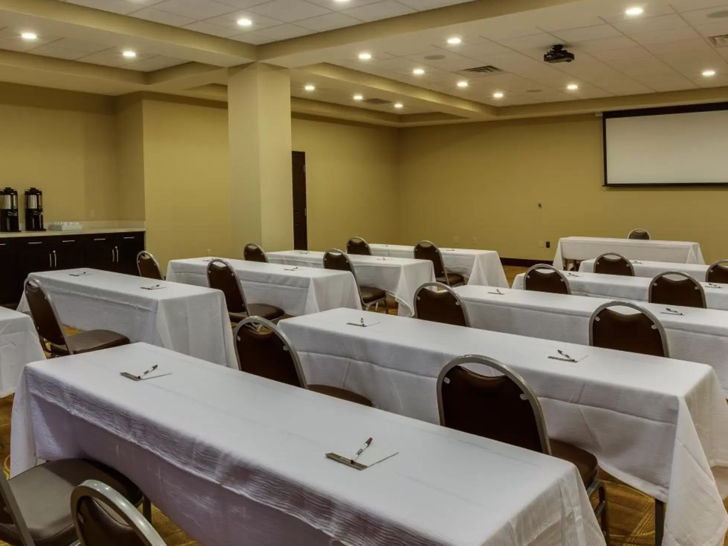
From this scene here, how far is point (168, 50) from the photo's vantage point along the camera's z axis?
7.07 metres

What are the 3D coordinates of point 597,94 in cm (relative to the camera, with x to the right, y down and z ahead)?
(409, -315, 1166)

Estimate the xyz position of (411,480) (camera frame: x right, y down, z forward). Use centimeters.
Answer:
(11, 51, 161)

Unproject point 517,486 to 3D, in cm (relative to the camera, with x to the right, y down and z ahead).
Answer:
(36, 51, 160)

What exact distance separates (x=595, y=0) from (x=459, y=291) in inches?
115

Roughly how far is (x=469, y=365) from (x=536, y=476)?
1.52 meters

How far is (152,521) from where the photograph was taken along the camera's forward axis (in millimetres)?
2902

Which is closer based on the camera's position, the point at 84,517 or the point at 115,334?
the point at 84,517

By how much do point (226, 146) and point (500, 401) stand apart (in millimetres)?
9426

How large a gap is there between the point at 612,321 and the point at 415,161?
12.0 metres

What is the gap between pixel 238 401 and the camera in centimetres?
218

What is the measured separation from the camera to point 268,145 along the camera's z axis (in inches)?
314

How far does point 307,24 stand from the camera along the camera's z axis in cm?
678

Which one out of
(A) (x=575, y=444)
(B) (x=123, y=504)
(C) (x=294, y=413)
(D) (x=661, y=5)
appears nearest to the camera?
(B) (x=123, y=504)

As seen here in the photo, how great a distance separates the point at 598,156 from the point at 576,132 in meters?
0.68

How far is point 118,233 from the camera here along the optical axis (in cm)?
939

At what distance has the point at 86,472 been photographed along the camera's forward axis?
2186mm

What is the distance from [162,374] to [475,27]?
17.4 feet

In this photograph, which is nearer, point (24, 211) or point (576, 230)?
point (24, 211)

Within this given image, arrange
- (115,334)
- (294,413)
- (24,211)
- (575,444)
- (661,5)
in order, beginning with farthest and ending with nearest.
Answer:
(24,211) → (661,5) → (115,334) → (575,444) → (294,413)

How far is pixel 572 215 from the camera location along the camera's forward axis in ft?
43.8

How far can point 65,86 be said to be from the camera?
8740 millimetres

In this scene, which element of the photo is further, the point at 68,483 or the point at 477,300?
the point at 477,300
